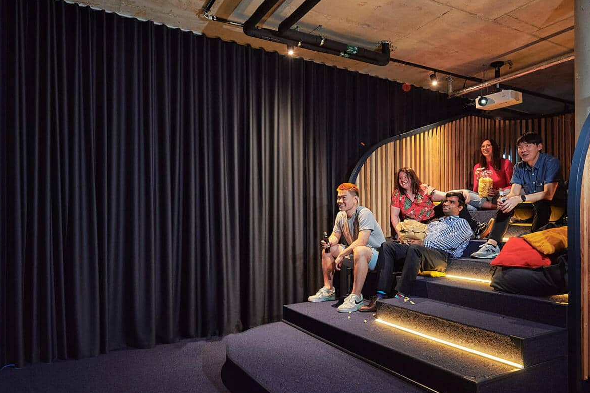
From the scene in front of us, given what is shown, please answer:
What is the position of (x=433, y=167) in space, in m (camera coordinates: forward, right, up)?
(5.81, 1.83, 0.37)

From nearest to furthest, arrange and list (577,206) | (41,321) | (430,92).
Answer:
(577,206), (41,321), (430,92)

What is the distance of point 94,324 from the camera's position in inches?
148

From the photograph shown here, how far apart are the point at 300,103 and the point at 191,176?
158 cm

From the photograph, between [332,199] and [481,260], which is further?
[332,199]

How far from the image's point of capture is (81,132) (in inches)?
151

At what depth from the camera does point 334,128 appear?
5399 millimetres

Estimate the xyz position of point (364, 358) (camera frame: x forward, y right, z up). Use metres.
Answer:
(3.00, 0.48, -1.12)

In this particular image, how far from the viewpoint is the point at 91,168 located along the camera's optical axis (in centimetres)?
388

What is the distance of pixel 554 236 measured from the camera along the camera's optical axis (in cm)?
306

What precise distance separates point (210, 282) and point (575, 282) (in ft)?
10.1

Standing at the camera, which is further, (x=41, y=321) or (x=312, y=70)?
(x=312, y=70)

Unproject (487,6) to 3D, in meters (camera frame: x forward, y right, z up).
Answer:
(4.02, 1.74, 1.70)

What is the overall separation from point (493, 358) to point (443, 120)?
14.3 feet

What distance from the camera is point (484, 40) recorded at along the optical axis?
4.75 metres

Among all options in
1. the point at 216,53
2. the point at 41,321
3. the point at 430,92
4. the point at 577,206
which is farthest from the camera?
the point at 430,92

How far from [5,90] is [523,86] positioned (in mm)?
6177

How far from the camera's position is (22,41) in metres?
3.66

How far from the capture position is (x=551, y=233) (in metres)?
3.09

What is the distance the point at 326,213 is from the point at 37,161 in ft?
9.69

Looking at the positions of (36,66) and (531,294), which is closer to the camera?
(531,294)

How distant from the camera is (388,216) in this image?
211 inches

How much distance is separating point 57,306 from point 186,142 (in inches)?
72.0
